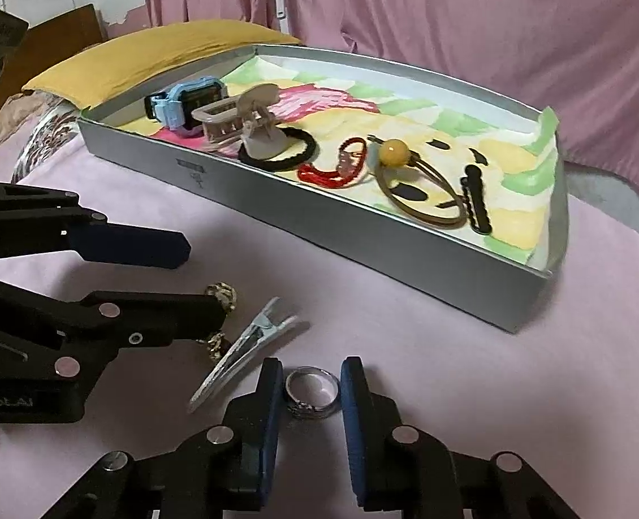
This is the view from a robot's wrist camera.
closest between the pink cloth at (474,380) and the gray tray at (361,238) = pink cloth
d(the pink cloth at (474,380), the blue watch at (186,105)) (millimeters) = 254
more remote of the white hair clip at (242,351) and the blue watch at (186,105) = blue watch
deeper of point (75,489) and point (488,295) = point (488,295)
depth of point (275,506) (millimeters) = 93
